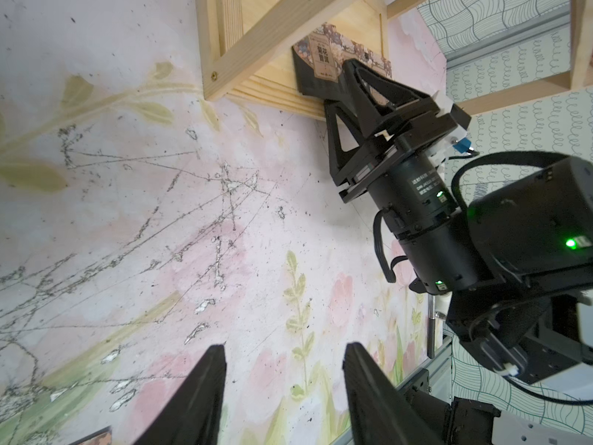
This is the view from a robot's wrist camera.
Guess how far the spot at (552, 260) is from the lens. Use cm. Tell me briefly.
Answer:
Maybe 15 cm.
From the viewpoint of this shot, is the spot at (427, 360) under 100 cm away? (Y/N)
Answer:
Y.
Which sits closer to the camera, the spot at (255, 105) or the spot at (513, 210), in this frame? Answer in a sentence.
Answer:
The spot at (513, 210) is closest.
